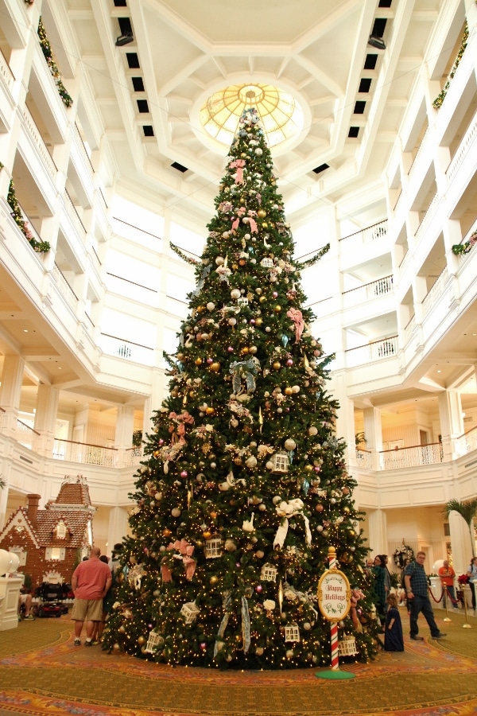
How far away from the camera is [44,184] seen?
14.0 meters

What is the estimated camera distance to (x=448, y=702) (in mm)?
4520

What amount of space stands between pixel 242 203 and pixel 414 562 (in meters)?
6.21

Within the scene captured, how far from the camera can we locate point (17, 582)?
9570 millimetres

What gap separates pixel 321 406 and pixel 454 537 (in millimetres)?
13233

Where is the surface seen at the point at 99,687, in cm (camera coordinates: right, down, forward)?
(-123, 293, 486)

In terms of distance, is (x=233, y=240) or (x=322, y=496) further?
(x=233, y=240)

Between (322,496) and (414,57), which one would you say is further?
(414,57)

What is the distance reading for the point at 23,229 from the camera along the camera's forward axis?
11914 millimetres

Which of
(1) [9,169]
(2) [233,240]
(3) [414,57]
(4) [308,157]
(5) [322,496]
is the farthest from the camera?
(4) [308,157]

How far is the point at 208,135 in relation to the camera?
20953 mm

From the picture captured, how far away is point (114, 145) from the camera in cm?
2052

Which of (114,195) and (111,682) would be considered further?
(114,195)

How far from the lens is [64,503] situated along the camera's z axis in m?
14.7

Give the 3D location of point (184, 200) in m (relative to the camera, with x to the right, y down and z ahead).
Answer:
(-2.30, -6.74, 23.50)

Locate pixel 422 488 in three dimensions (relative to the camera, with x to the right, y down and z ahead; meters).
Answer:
(6.45, 4.58, 19.17)

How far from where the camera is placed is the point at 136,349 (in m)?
21.1

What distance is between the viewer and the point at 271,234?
27.0 ft

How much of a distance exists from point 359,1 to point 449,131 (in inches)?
167

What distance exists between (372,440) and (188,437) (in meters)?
15.9

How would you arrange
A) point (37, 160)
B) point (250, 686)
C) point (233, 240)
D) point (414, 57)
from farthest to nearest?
1. point (414, 57)
2. point (37, 160)
3. point (233, 240)
4. point (250, 686)

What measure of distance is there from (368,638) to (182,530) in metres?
2.46

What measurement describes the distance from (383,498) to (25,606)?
13500 millimetres
